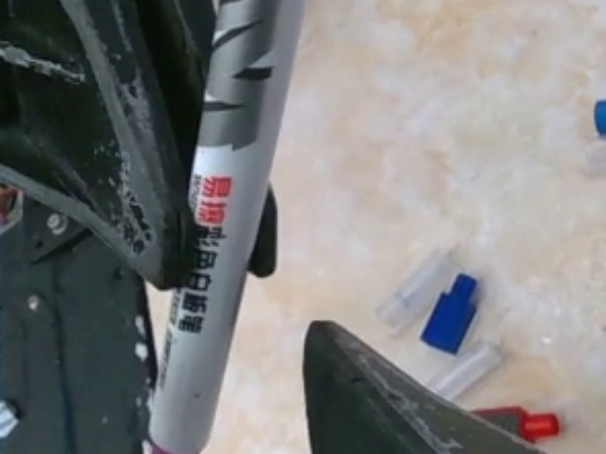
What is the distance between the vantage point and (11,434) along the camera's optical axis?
50.6 cm

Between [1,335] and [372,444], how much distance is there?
48.9cm

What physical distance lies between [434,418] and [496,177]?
0.325 meters

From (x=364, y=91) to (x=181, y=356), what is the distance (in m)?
0.365

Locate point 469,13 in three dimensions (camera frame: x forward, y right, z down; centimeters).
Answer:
(46.8, 8.1, -10.8)

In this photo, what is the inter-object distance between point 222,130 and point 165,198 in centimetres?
1.7

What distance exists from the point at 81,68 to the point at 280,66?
0.182 ft

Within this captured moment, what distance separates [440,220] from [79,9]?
12.26 inches

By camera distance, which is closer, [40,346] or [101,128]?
[101,128]

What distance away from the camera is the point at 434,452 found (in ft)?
0.308

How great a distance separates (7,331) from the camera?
1.800 ft

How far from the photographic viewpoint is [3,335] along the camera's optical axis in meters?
0.548

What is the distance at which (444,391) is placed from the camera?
37.4 cm

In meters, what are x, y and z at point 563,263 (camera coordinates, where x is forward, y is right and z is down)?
(0.384, 0.103, 0.015)

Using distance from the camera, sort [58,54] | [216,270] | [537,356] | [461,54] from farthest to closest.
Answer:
[461,54] → [537,356] → [58,54] → [216,270]

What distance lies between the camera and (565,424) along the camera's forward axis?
1.165ft

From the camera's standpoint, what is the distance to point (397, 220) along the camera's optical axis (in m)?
0.436

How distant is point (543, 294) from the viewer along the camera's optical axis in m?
0.382

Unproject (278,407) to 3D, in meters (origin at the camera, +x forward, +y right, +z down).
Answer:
(0.426, -0.013, 0.085)

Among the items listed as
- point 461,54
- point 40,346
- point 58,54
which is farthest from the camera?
point 40,346

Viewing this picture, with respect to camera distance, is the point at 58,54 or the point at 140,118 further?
the point at 58,54

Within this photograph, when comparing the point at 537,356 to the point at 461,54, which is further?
the point at 461,54

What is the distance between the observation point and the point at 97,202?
141 mm
